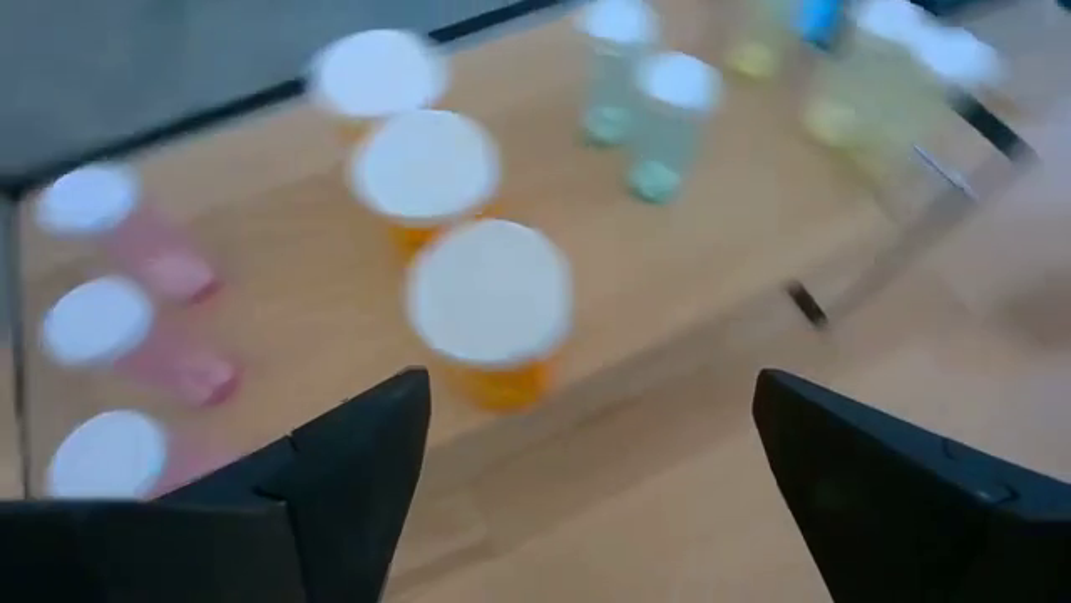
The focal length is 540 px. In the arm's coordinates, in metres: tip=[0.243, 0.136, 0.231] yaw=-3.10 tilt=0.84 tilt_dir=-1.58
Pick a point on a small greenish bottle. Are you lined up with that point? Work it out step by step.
Small greenish bottle: pixel (678, 82)
Where the gripper would land, going straight down: (537, 529)
Gap right in the image ≈ 0.044 m
Gap up in the image ≈ 0.133 m
Image right, in the arm's axes = (cos(yaw), sin(yaw)) = (cos(-3.10), sin(-3.10)) = (-0.999, -0.042)
Image up, in the arm's axes = (-sin(yaw), cos(yaw)) = (0.042, -0.999)
Move = gap right × image right + gap up × image up = 0.044 × (-0.999, -0.042) + 0.133 × (0.042, -0.999) = (-0.038, -0.135) m
Goal = tip + move = (0.243, 0.136) + (-0.038, -0.135) = (0.205, 0.001) m
Length of the move = √((-0.038)² + (-0.135)²) = 0.140 m
Lined up (within 0.02 m)? 0.140 ≥ 0.02, so no
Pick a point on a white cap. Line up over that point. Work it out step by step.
White cap: pixel (489, 295)
Where the gripper would land, going straight down: (537, 529)
Gap right in the image ≈ -0.023 m
Gap up in the image ≈ 0.043 m
Image right, in the arm's axes = (cos(yaw), sin(yaw)) = (cos(-3.10), sin(-3.10)) = (-0.999, -0.042)
Image up, in the arm's axes = (-sin(yaw), cos(yaw)) = (0.042, -0.999)
Move = gap right × image right + gap up × image up = -0.023 × (-0.999, -0.042) + 0.043 × (0.042, -0.999) = (0.025, -0.042) m
Goal = tip + move = (0.243, 0.136) + (0.025, -0.042) = (0.268, 0.094) m
Length of the move = √(0.025² + (-0.042)²) = 0.049 m
Lined up already (within 0.02 m)? 0.049 ≥ 0.02, so no
